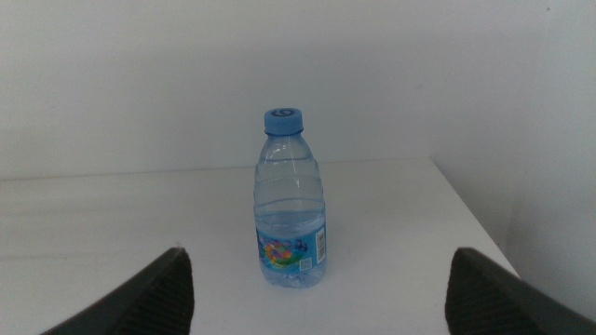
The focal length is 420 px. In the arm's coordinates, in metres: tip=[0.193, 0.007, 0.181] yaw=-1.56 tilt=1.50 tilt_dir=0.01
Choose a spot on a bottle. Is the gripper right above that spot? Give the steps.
Bottle: at (289, 185)
Going straight down, the gripper lands: below the image
Error right in the image ≈ -0.016 m
Error up in the image ≈ 0.225 m
Image right, in the arm's axes = (cos(yaw), sin(yaw)) = (cos(-1.56), sin(-1.56)) = (0.011, -1.000)
Image up, in the arm's axes = (-sin(yaw), cos(yaw)) = (1.000, 0.011)
Move = error right · image right + error up · image up = -0.016 · (0.011, -1.000) + 0.225 · (1.000, 0.011) = (0.225, 0.018) m
Target = tip + move = (0.193, 0.007) + (0.225, 0.018) = (0.418, 0.025) m
Length of the move = √(0.225² + 0.018²) = 0.226 m
Lined up (within 0.02 m)? 0.226 ≥ 0.02, so no
